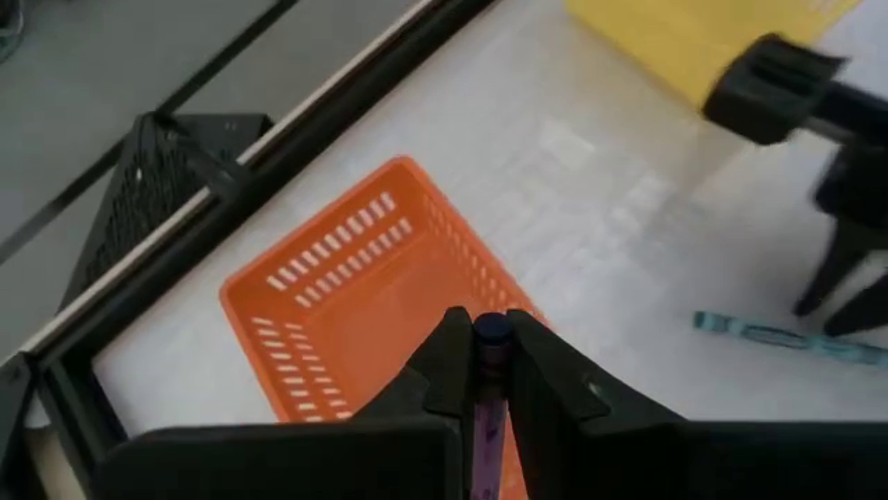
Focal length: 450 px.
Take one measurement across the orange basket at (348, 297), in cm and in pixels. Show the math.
Physical size: about 11.1 cm
Opposite edges: (248, 355), (473, 232)
Apparent size = sqrt((473 - 248)^2 + (355 - 232)^2) = 256 px
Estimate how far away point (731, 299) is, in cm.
22.0
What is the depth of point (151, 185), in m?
0.617
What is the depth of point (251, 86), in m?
1.377
